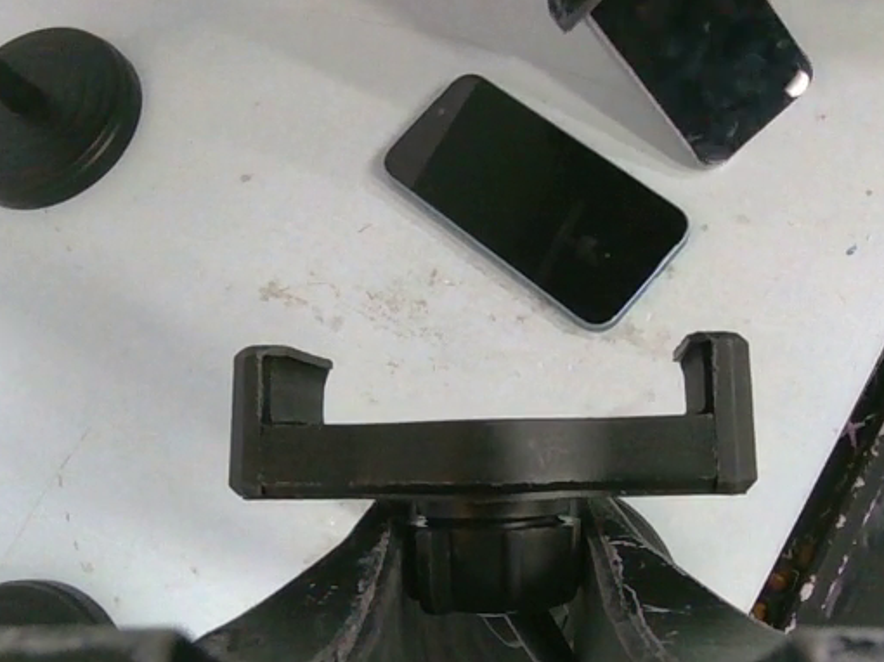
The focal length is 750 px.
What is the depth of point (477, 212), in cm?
35.8
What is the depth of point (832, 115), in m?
0.352
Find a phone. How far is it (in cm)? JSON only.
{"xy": [539, 201], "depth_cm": 35.5}
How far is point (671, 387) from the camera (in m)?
0.327
